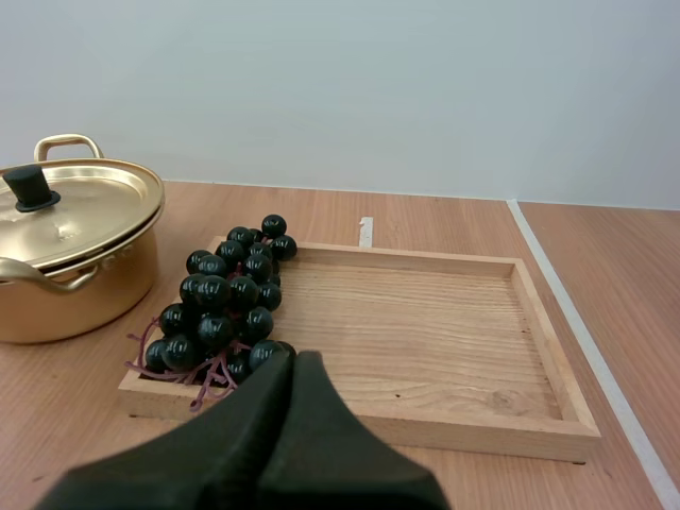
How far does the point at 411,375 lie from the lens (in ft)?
0.85

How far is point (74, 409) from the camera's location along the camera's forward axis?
0.797 feet

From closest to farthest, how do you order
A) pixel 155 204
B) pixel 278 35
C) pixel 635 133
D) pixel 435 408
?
pixel 435 408 → pixel 155 204 → pixel 278 35 → pixel 635 133

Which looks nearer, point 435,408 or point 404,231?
point 435,408

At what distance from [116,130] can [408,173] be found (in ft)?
1.10

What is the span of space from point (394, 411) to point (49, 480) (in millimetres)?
182

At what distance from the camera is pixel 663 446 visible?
23.4 cm

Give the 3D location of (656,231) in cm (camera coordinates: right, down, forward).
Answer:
(32.8, -2.9, 42.9)

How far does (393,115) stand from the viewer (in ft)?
1.41

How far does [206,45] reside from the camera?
0.40 meters

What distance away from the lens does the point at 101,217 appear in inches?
11.18

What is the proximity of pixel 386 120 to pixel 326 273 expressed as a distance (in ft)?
0.63

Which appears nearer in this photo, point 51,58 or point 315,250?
point 315,250

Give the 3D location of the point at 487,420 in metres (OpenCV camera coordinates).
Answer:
(0.077, 0.087, 0.222)

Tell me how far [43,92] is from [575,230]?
590 millimetres

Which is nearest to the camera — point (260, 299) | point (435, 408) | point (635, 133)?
point (435, 408)

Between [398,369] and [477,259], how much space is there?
0.414ft

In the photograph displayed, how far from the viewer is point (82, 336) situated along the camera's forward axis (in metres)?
0.29

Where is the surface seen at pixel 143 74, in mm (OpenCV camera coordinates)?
(-209, -192, 424)

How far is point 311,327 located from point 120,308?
5.56 inches

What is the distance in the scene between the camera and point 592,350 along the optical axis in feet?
0.96

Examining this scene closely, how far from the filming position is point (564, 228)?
1.406 feet
